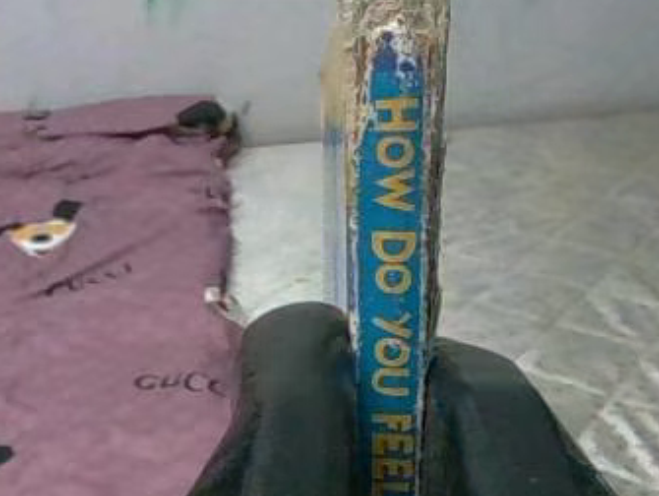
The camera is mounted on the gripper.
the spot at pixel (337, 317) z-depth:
3.7 inches
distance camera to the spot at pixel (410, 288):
3.2 inches
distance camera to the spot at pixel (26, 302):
34.3 inches
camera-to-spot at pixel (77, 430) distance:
26.3 inches
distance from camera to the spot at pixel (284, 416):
2.9 inches
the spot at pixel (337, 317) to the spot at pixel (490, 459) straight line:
1.2 inches
